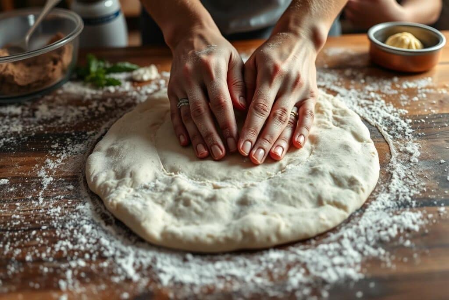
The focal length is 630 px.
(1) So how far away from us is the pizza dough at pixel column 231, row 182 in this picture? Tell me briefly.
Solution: 0.776 m or so.
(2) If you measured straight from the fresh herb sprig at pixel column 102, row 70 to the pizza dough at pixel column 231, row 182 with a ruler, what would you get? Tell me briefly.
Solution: 0.358 m or so.
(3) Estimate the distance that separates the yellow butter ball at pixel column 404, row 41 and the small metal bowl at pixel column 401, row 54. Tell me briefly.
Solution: Roughly 0.030 m.
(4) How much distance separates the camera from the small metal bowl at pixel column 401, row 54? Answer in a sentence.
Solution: Its depth is about 0.974 m.
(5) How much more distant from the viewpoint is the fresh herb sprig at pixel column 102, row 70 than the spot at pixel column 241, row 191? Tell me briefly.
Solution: By about 0.250 m.
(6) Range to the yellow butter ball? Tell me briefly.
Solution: 0.990 m from the camera.
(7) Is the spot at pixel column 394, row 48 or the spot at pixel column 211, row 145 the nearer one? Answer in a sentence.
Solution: The spot at pixel column 211, row 145 is nearer.
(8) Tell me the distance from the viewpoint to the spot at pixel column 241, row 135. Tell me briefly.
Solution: 0.798 m or so.
